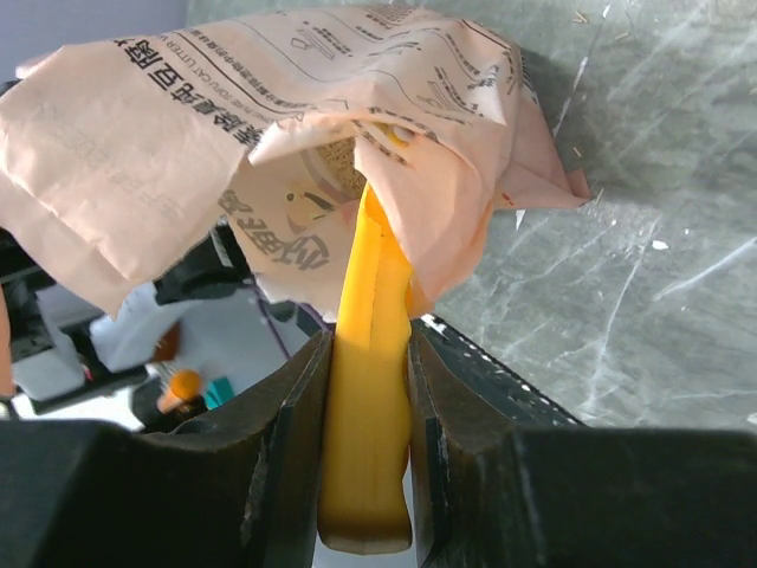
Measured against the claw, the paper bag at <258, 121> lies left.
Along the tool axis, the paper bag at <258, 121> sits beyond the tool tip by 98 mm.
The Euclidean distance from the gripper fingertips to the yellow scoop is 58 mm.
